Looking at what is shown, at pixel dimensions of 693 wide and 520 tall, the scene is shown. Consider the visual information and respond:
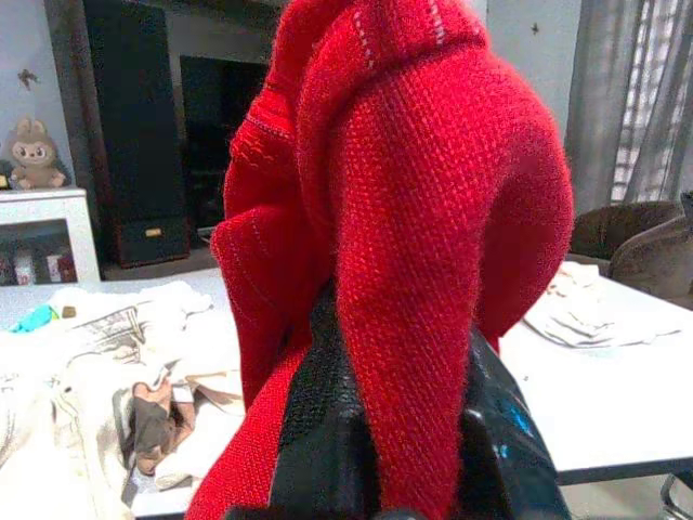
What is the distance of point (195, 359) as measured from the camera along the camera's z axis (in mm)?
447

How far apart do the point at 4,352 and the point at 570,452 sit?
1.999ft

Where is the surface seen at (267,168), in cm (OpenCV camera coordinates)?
(-1.6, -2.0, 8.8)

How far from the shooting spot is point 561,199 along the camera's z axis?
75mm

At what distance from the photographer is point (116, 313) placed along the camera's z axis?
1.782 ft

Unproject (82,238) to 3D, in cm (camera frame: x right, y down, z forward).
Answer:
(-75.8, -7.9, 123.2)

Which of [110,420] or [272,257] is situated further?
[110,420]

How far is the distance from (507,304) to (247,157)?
65mm

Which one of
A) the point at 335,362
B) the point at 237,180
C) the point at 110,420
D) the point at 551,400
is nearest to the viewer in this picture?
the point at 335,362

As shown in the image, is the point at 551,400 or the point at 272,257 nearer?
the point at 272,257

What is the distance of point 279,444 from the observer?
6.3 cm

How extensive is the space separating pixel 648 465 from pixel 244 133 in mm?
482

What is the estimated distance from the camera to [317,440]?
58 mm

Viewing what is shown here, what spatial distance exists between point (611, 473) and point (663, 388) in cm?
18.5

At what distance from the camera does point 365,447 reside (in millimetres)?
56

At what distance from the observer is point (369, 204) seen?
55 millimetres

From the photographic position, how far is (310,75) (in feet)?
0.200

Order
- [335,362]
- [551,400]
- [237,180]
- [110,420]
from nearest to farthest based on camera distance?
[335,362] → [237,180] → [110,420] → [551,400]

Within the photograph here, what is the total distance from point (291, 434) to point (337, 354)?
0.51 inches

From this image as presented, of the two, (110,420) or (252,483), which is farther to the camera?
(110,420)

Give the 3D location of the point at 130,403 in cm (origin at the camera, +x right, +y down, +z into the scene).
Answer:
(-19.9, 12.5, 39.6)

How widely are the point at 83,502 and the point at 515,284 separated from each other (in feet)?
1.234

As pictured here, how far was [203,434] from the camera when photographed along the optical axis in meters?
0.418
